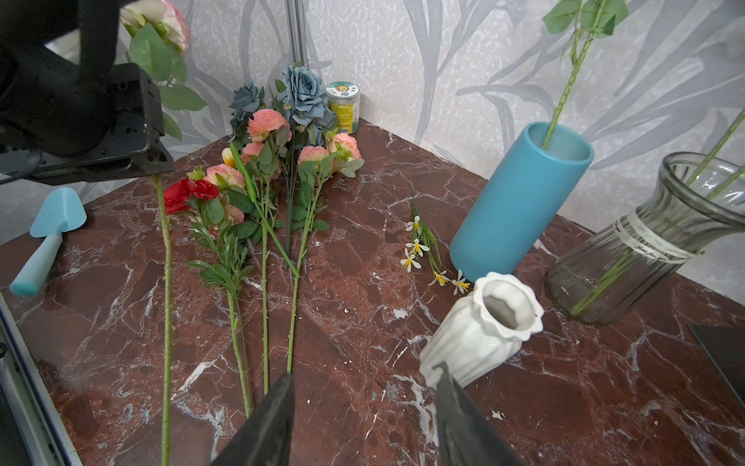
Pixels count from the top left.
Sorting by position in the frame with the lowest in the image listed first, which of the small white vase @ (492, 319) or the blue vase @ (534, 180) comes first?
the small white vase
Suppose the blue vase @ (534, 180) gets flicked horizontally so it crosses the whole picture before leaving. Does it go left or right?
left
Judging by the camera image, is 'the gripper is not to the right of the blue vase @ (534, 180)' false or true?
true
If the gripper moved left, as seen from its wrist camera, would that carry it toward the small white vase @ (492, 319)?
no
